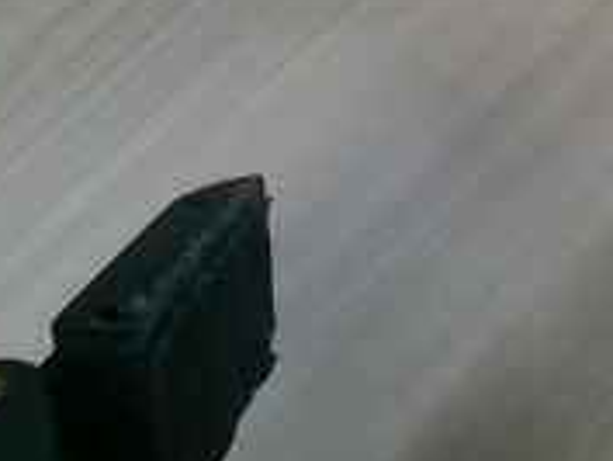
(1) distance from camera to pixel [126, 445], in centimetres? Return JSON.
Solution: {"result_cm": 7.6}
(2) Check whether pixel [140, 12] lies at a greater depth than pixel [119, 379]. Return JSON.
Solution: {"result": true}
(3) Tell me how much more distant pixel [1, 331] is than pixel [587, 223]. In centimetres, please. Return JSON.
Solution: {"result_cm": 2.5}
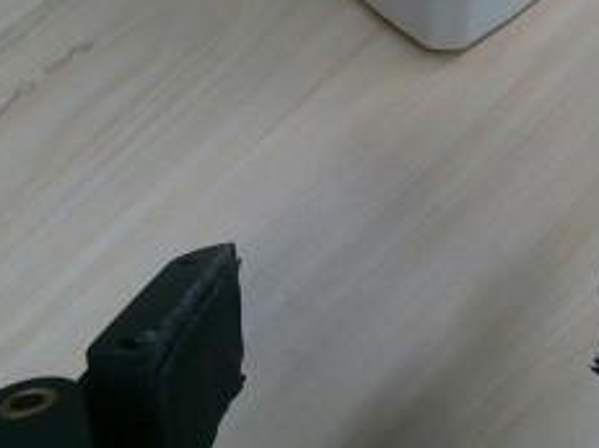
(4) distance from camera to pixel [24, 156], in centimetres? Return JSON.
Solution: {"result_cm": 19.2}
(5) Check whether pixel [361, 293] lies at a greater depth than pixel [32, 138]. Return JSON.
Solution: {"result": false}
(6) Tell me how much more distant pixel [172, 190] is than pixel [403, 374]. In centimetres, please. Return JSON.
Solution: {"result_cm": 3.4}
